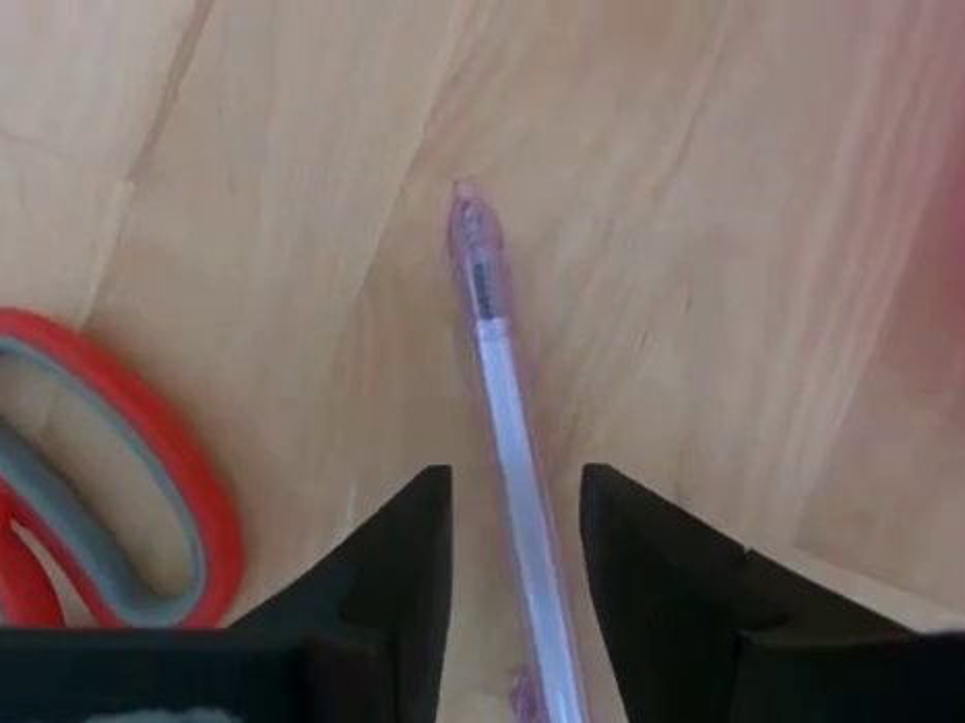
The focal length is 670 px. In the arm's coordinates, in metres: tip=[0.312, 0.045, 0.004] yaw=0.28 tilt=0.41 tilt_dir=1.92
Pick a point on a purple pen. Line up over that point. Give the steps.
Purple pen: at (496, 354)
Spot straight below the gripper: (511, 481)
Offset right in the picture ≈ -0.003 m
Offset up in the picture ≈ 0.023 m
Picture right, in the arm's axes = (cos(yaw), sin(yaw)) = (cos(0.28), sin(0.28)) = (0.961, 0.276)
Picture up, in the arm's axes = (-sin(yaw), cos(yaw)) = (-0.276, 0.961)
Move = offset right × picture right + offset up × picture up = -0.003 × (0.961, 0.276) + 0.023 × (-0.276, 0.961) = (-0.009, 0.021) m
Goal = tip + move = (0.312, 0.045) + (-0.009, 0.021) = (0.303, 0.066) m
Length of the move = √((-0.009)² + 0.021²) = 0.023 m
Lined up already (within 0.02 m)? 0.023 ≥ 0.02, so no
